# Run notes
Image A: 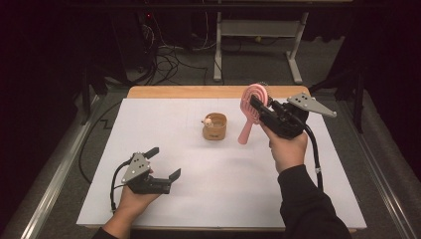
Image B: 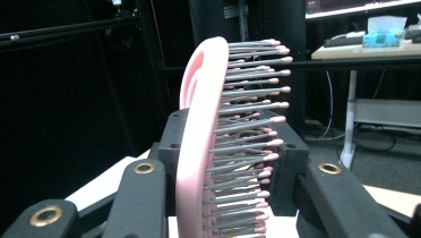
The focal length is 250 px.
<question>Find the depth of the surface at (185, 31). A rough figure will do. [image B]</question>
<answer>141 centimeters</answer>
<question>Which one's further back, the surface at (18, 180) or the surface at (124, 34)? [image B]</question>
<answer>the surface at (124, 34)</answer>
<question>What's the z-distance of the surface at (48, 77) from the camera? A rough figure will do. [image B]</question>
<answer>105 centimeters</answer>
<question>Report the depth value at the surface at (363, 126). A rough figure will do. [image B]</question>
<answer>194 centimeters</answer>
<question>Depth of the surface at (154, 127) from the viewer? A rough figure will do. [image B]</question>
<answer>165 centimeters</answer>
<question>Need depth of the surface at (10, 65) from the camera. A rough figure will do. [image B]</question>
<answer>93 centimeters</answer>
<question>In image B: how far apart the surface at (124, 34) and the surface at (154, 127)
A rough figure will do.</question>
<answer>62 centimeters</answer>
